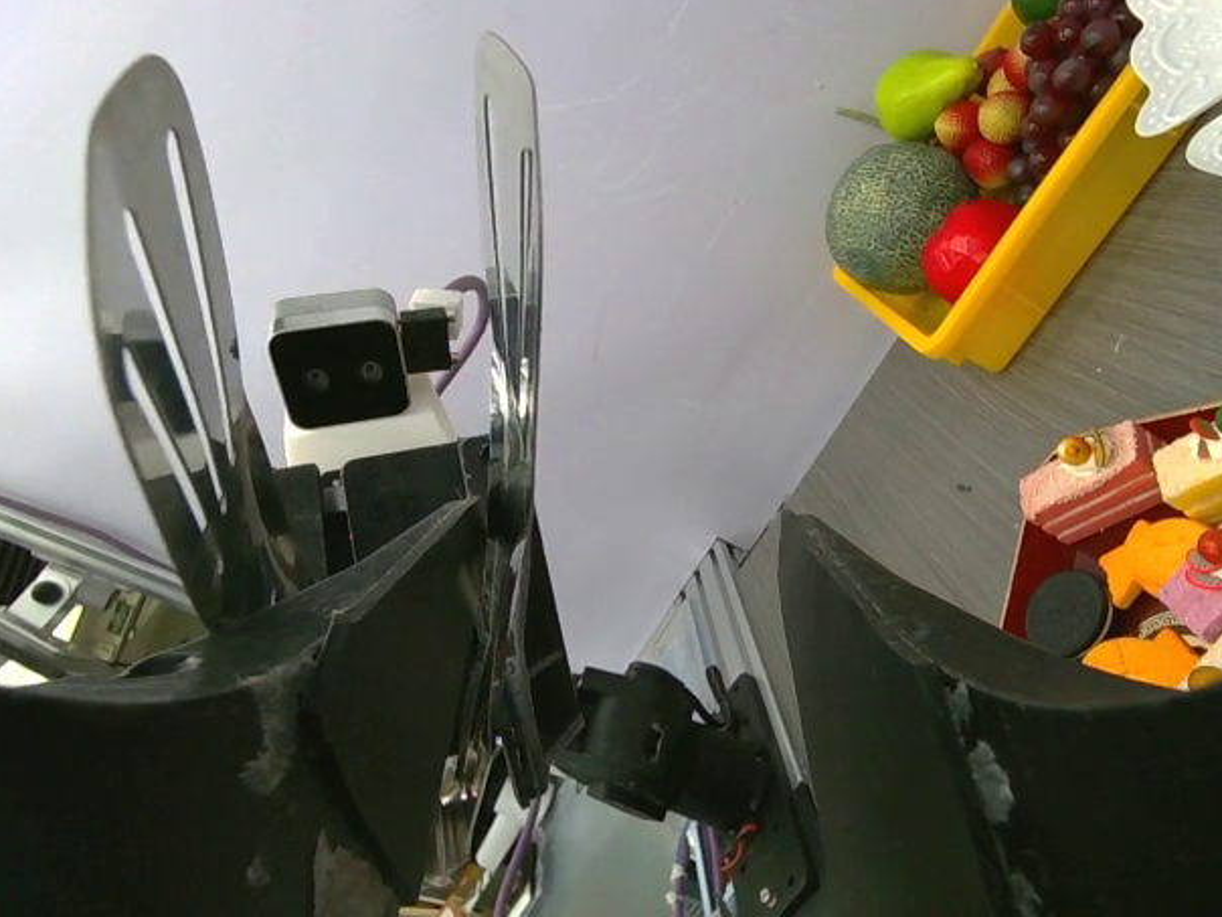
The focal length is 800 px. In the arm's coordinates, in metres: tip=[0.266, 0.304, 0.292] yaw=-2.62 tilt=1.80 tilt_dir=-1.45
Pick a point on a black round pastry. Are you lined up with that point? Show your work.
Black round pastry: at (1069, 612)
Spot straight below the gripper: right of the image
Offset right in the image ~ -0.022 m
Offset up in the image ~ 0.179 m
Image right, in the arm's axes = (cos(yaw), sin(yaw)) = (cos(-2.62), sin(-2.62)) = (-0.867, -0.498)
Image up, in the arm's axes = (-sin(yaw), cos(yaw)) = (0.498, -0.867)
Move = offset right * image right + offset up * image up = -0.022 * (-0.867, -0.498) + 0.179 * (0.498, -0.867) = (0.108, -0.144) m
New position = tip + move = (0.266, 0.304) + (0.108, -0.144) = (0.374, 0.160) m
Length of the move = sqrt(0.108**2 + (-0.144)**2) = 0.180 m
Lined up (within 0.02 m)? 0.180 >= 0.02, so no
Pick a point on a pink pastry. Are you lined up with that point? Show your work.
Pink pastry: at (1081, 501)
Spot straight below the gripper: right of the image
Offset right in the image ~ 0.021 m (measured parallel to the ground, though from here the point appears left of the landing spot)
Offset up in the image ~ 0.206 m
Image right, in the arm's axes = (cos(yaw), sin(yaw)) = (cos(-2.62), sin(-2.62)) = (-0.867, -0.498)
Image up, in the arm's axes = (-sin(yaw), cos(yaw)) = (0.498, -0.867)
Move = offset right * image right + offset up * image up = 0.021 * (-0.867, -0.498) + 0.206 * (0.498, -0.867) = (0.084, -0.189) m
New position = tip + move = (0.266, 0.304) + (0.084, -0.189) = (0.350, 0.115) m
Length of the move = sqrt(0.084**2 + (-0.189)**2) = 0.207 m
Lined up (within 0.02 m)? 0.207 >= 0.02, so no
